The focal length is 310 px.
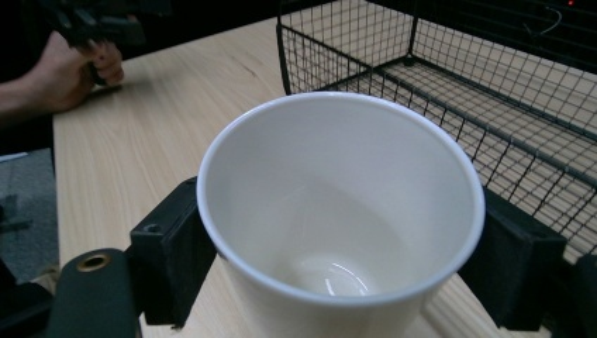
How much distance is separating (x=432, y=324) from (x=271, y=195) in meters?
0.155

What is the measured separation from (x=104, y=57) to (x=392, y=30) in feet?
1.437

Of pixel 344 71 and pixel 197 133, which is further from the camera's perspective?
pixel 344 71

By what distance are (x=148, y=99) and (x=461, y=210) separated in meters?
0.438

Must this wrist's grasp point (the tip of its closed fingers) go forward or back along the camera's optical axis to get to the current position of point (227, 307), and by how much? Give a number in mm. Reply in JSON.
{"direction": "forward", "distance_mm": 95}

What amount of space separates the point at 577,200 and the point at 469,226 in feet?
0.838

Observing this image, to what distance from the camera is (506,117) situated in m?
0.326

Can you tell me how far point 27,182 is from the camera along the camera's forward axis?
136.4 centimetres

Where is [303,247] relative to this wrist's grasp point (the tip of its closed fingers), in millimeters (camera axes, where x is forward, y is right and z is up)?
(24, -6, -28)

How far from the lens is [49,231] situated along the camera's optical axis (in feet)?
3.791

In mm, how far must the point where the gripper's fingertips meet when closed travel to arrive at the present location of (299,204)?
14

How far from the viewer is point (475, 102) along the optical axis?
35.2cm

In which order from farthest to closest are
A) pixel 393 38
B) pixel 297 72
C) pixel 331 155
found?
pixel 393 38 > pixel 297 72 > pixel 331 155

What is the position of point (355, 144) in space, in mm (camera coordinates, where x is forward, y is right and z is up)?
(99, 19, 8)

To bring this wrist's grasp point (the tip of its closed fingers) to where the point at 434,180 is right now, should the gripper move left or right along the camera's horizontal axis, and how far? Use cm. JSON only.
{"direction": "right", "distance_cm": 2.9}

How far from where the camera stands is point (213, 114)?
380mm

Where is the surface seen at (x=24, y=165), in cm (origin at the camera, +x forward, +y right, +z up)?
(145.2, -130.6, 1.6)

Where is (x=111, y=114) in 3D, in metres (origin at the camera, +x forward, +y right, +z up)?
(0.397, -0.243, 0.070)

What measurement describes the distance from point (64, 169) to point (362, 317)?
37.6 centimetres

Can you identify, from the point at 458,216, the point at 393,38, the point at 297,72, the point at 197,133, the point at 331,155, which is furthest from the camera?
the point at 393,38

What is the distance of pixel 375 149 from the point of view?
0.097 m

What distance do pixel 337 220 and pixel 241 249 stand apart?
4.6 cm

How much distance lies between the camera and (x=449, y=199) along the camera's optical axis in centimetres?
7.8

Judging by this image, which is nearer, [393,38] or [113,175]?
[113,175]

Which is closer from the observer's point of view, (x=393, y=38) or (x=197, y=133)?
(x=197, y=133)

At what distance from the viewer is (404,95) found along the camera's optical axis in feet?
1.228

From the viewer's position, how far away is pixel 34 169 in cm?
142.6
